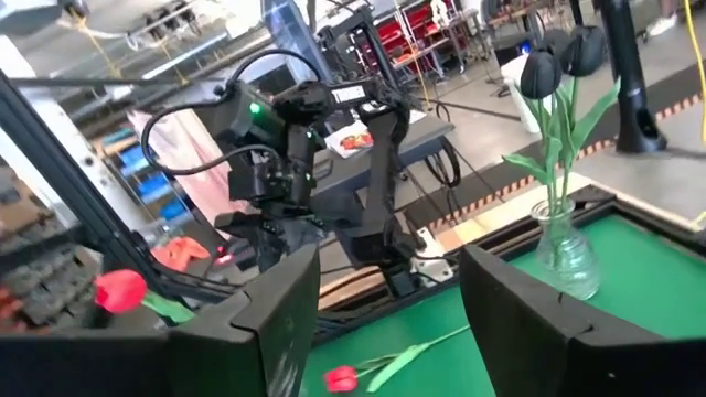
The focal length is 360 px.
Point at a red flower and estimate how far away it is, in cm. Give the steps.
Pixel: (121, 285)
Edges: (119, 270), (122, 312)
Size in pixels = √((122 − 119)² + (312 − 270)²) = 42 px
Physical size ≈ 4.5 cm
Distance = focal length × physical size ÷ size in pixels = 360 × 4.5 ÷ 42 = 38.6 cm
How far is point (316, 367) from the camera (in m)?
0.577
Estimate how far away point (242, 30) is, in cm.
437.5
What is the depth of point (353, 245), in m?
0.579
